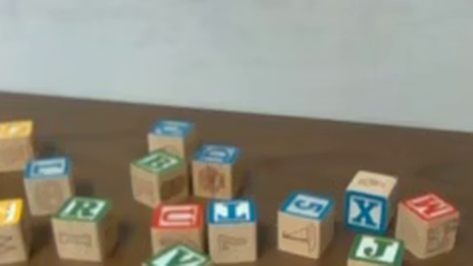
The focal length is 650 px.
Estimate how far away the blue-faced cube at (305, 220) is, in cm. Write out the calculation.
Real size ≈ 4.1 cm
Endpoints: (305, 193), (305, 255)
Size in pixels = 255 − 193 = 62 px
Depth = focal length × real size / size in pixels = 650 × 4.1 / 62 = 43.0 cm
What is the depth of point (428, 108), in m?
0.61
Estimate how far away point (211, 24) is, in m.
0.60
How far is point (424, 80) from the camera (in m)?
0.60
